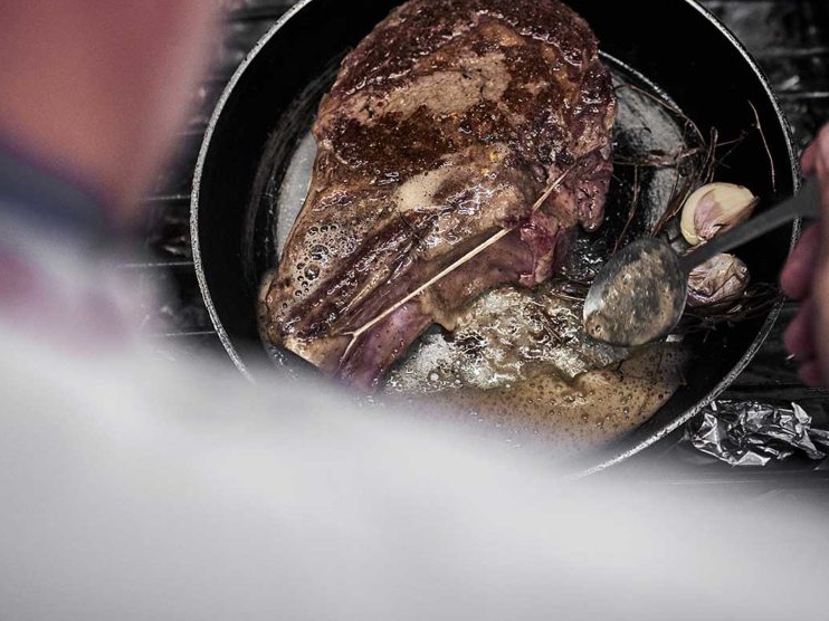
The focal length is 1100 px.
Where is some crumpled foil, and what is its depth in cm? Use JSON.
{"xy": [768, 435], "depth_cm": 52.9}
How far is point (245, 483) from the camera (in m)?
0.245
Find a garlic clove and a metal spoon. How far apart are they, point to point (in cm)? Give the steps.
Garlic clove: at (714, 210), depth ≈ 50.6 cm
Metal spoon: at (665, 274), depth ≈ 47.2 cm
Gap in the image plane ≈ 4.1 cm
Depth gap = 50.6 − 47.2 = 3.4 cm
Distance = √(gap in the image plane² + depth gap²) = √(4.1² + 3.4²) = 5.3 cm
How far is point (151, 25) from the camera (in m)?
0.226
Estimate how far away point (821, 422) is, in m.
0.531
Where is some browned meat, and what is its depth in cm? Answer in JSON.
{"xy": [441, 171], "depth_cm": 48.5}
